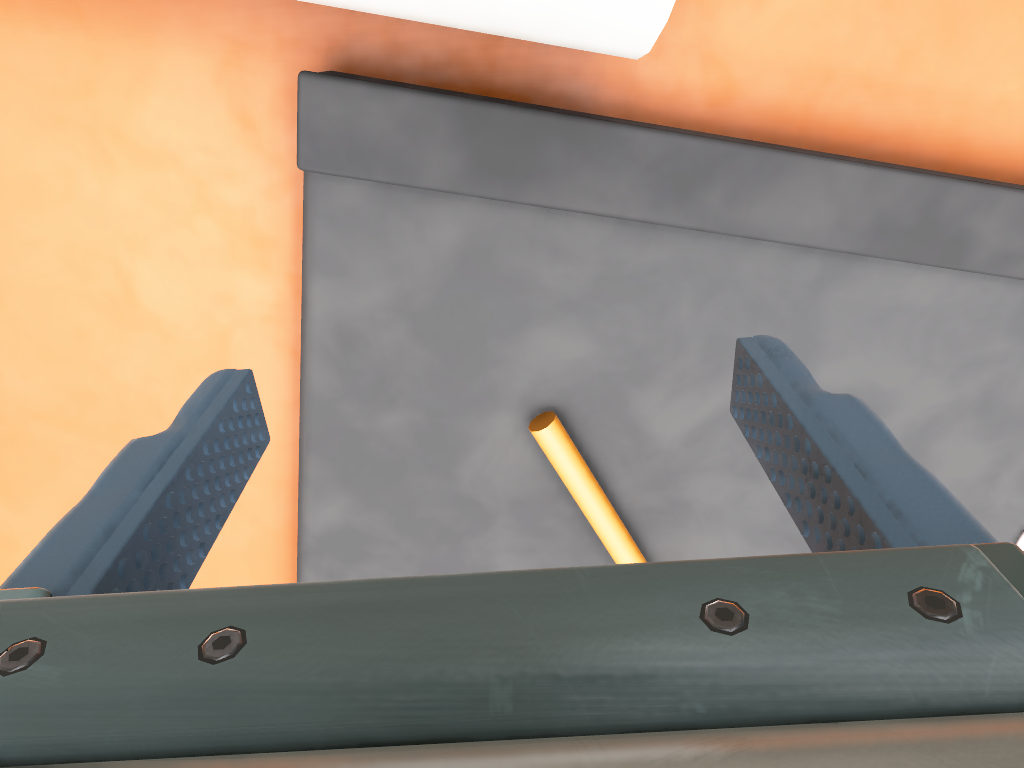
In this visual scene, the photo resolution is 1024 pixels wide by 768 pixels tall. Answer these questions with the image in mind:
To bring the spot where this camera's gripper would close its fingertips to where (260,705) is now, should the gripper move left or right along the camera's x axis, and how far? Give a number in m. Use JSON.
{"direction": "left", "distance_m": 0.019}

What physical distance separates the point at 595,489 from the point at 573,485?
0.52 inches

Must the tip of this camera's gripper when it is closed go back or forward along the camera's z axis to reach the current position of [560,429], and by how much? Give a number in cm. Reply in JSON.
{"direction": "forward", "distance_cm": 18.8}

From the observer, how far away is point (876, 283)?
0.33 meters

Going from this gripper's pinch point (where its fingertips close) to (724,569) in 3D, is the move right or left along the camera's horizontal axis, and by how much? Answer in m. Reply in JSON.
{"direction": "right", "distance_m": 0.027}

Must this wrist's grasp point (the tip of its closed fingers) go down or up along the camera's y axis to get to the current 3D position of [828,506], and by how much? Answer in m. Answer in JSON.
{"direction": "down", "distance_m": 0.019}

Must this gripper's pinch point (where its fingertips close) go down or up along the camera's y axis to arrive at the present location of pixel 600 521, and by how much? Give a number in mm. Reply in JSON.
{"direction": "down", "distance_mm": 73}

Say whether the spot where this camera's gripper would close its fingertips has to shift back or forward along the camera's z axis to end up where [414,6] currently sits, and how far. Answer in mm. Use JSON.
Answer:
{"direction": "forward", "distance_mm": 65}

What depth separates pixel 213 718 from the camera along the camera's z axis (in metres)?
0.06

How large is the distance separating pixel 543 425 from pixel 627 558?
9.9 centimetres

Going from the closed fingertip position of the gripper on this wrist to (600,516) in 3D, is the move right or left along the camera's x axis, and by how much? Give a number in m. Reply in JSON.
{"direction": "right", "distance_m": 0.052}

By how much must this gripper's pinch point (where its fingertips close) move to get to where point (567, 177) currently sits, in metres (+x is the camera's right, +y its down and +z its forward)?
(0.028, -0.091, 0.136)

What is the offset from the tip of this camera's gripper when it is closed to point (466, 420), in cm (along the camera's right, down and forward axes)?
(-2.0, 1.8, 19.8)

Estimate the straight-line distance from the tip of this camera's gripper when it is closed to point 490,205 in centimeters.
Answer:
16.8

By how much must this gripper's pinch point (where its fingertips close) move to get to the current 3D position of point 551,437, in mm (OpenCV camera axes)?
(24, 26, 186)

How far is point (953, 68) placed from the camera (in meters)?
0.31

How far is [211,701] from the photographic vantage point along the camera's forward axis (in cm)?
6.4

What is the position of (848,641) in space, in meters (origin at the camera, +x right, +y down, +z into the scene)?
(0.032, 0.024, 0.065)

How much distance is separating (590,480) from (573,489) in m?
0.01

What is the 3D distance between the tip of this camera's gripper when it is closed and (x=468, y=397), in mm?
193
